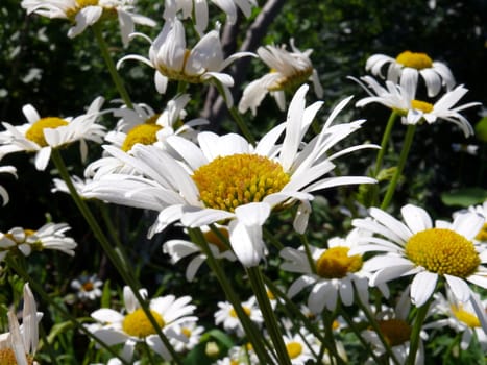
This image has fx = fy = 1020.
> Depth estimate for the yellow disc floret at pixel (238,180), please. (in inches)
9.5 in.
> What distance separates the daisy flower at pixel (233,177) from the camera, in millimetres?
245 mm.
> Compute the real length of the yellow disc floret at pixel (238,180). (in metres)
0.022 m.
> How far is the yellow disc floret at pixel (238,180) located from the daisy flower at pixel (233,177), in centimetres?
0.3 cm.
